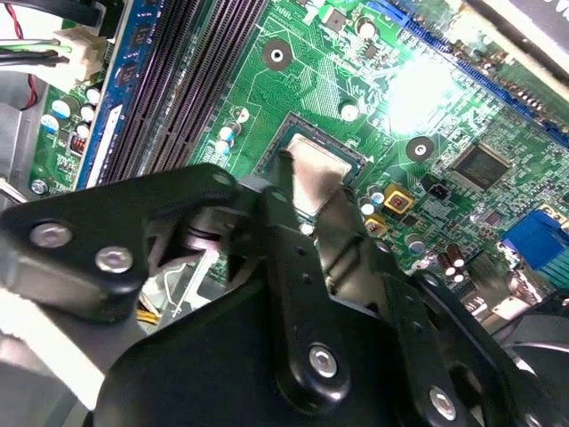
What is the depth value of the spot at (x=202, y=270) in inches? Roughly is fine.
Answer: 7
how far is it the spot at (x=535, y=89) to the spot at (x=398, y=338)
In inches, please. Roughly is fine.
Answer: 3
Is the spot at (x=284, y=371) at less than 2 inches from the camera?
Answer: No
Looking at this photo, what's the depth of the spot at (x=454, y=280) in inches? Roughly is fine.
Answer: 7
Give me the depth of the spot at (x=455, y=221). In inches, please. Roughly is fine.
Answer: 7
